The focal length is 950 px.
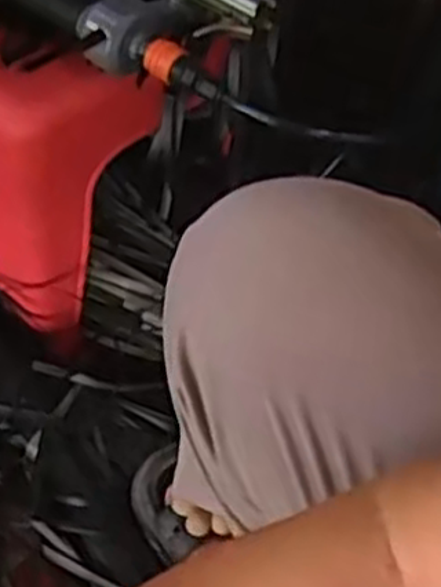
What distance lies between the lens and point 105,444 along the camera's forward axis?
85.1 cm

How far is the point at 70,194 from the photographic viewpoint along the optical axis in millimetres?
762

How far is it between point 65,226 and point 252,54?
20.7 centimetres

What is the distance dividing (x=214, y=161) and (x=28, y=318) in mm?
261

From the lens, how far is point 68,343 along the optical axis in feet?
3.113

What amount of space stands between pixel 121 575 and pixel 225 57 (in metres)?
0.439

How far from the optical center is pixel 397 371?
0.424 meters

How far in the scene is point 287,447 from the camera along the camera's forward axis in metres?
0.438

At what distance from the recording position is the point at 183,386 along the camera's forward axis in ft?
1.528

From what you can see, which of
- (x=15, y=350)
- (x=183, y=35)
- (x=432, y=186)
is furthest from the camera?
(x=432, y=186)

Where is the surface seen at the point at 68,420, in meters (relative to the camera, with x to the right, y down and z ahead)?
(-0.139, 0.116, 0.853)

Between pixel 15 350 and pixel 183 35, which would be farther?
pixel 15 350

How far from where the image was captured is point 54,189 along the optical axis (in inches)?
29.46

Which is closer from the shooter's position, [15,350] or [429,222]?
[429,222]

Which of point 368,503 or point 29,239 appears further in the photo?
point 29,239

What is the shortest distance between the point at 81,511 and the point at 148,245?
0.281 metres

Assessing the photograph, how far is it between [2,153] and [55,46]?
0.296ft

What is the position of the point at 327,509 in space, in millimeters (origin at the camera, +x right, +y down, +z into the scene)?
(37, 76, 339)

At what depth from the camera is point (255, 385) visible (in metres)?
0.432

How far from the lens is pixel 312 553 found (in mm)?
321

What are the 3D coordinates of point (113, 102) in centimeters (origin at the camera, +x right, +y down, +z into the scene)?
(-8.0, -14.2, 70.3)

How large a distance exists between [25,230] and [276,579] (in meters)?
0.511

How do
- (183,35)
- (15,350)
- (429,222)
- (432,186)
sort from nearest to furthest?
(429,222), (183,35), (15,350), (432,186)
